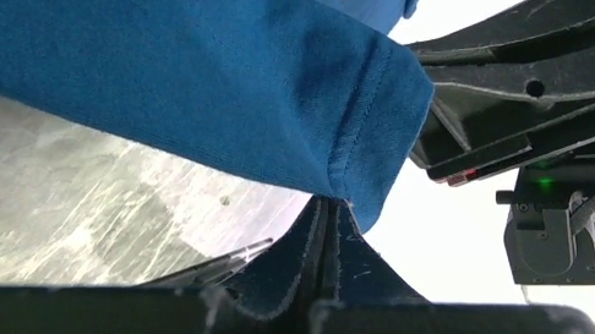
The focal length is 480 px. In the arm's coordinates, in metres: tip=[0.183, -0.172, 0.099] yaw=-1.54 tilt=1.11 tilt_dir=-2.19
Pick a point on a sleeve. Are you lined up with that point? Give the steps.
Sleeve: pixel (249, 80)
Spot straight below the gripper: (260, 159)
Error right in the picture ≈ 0.018 m (measured parallel to the ground, though from here the point appears left of the landing spot)
Error up in the picture ≈ 0.008 m
Picture right, in the arm's axes = (cos(yaw), sin(yaw)) = (cos(-1.54), sin(-1.54)) = (0.031, -1.000)
Picture up, in the arm's axes = (-sin(yaw), cos(yaw)) = (1.000, 0.031)
Move = error right × picture right + error up × picture up = 0.018 × (0.031, -1.000) + 0.008 × (1.000, 0.031) = (0.009, -0.018) m
New position = tip + move = (0.183, -0.172) + (0.009, -0.018) = (0.192, -0.190) m
Distance to move = √(0.009² + (-0.018)²) = 0.02012 m
Lined up (within 0.02 m)? 0.02012 ≥ 0.02, so no
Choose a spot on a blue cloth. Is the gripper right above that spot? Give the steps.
Blue cloth: pixel (151, 0)
Spot straight below the gripper: (260, 159)
Error right in the picture ≈ 0.020 m (measured parallel to the ground, though from here the point appears left of the landing spot)
Error up in the picture ≈ 0.028 m
Picture right, in the arm's axes = (cos(yaw), sin(yaw)) = (cos(-1.54), sin(-1.54)) = (0.031, -1.000)
Picture up, in the arm's axes = (-sin(yaw), cos(yaw)) = (1.000, 0.031)
Move = error right × picture right + error up × picture up = 0.020 × (0.031, -1.000) + 0.028 × (1.000, 0.031) = (0.029, -0.019) m
New position = tip + move = (0.183, -0.172) + (0.029, -0.019) = (0.212, -0.191) m
Distance to move = √(0.029² + (-0.019)²) = 0.035 m
Lined up (within 0.02 m)? 0.035 ≥ 0.02, so no
